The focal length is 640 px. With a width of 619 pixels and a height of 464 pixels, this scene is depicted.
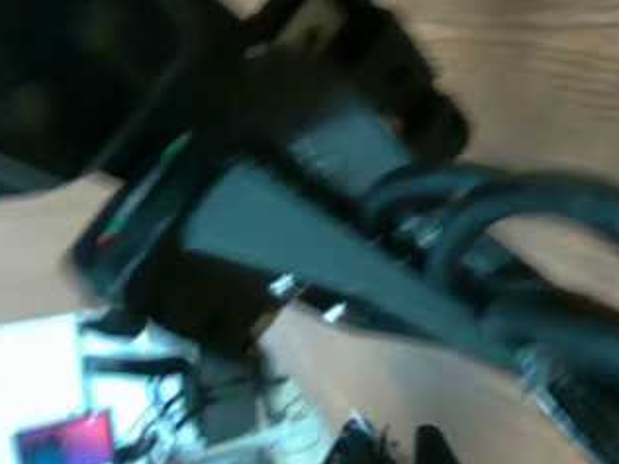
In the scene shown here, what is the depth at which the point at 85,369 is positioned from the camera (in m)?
3.317

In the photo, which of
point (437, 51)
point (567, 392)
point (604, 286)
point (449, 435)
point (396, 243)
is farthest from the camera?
point (449, 435)

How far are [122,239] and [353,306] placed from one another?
2.14 inches

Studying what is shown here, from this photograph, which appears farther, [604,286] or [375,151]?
[604,286]

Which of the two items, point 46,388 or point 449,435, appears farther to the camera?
point 46,388

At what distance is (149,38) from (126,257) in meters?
0.046

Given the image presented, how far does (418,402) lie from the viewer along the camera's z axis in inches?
19.09

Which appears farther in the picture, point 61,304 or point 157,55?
point 61,304

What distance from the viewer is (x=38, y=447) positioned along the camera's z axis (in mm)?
2578

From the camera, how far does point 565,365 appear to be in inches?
3.82

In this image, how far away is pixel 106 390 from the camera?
3279 mm

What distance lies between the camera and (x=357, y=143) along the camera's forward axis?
0.126 m

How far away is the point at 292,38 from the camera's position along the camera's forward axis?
0.155 meters

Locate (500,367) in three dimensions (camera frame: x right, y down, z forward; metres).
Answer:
(0.034, 0.024, 0.111)

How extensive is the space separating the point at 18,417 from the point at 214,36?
3474 millimetres

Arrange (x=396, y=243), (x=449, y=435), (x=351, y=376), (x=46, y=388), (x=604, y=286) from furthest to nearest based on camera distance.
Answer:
(x=46, y=388), (x=351, y=376), (x=449, y=435), (x=604, y=286), (x=396, y=243)

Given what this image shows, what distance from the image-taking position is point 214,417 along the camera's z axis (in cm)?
311.2

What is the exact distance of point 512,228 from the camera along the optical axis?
1.142ft

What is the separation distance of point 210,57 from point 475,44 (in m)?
0.252

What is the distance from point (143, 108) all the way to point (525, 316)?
0.269 feet

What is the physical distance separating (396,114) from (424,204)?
0.214ft

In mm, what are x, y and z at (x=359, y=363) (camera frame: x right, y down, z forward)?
(48, 120, 585)

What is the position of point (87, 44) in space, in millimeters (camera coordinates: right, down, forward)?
(-37, -32, 113)
